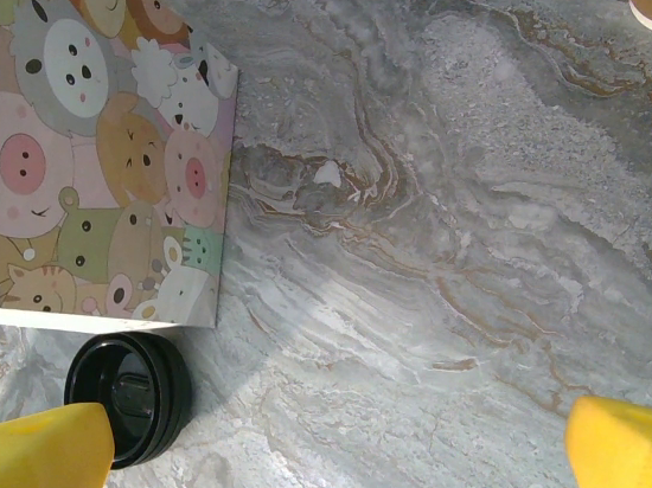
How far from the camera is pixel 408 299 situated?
0.903 feet

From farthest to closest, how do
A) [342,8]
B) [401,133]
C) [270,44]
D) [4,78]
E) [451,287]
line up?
[270,44], [342,8], [401,133], [451,287], [4,78]

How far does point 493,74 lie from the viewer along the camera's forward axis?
0.918 feet

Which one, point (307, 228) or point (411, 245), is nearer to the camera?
point (411, 245)

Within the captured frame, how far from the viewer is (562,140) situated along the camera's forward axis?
0.25 m

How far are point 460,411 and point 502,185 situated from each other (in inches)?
5.08

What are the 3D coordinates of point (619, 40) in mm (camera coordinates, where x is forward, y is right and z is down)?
(251, 162, -112)

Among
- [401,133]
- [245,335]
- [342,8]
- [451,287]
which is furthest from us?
[342,8]

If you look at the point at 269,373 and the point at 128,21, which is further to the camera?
the point at 269,373

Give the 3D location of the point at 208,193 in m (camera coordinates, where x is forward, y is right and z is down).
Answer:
(0.332, -0.084, -0.036)

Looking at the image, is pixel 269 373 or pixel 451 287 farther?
pixel 269 373

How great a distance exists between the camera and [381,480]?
10.25 inches

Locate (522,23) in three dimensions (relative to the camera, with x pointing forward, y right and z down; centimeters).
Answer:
(27.8, 12.0, -13.5)

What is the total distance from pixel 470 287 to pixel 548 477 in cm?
10.2

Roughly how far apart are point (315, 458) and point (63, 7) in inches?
11.01

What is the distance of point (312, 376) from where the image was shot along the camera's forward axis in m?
0.29

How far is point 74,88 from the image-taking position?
0.23 meters

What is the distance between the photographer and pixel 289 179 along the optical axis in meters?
0.33

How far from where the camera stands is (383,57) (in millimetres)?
319

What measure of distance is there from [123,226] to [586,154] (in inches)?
10.06

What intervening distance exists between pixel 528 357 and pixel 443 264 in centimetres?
6.7

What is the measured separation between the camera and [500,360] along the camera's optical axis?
0.803 ft

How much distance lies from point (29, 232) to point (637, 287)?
286 millimetres
